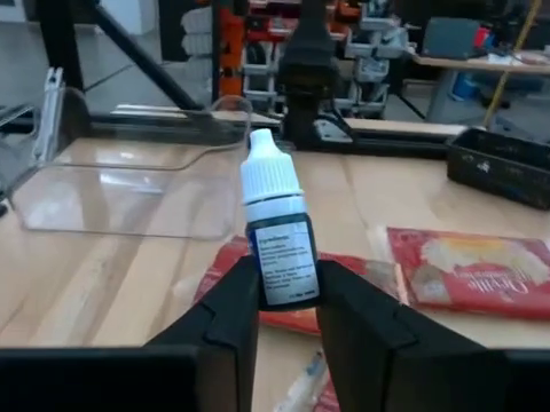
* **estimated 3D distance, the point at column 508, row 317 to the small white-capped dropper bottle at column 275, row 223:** 31 cm
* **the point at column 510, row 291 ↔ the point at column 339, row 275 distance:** 31 cm
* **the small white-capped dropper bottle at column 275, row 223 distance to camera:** 10 cm
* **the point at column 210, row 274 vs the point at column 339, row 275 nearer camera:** The point at column 339, row 275
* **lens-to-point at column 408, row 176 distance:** 55 cm
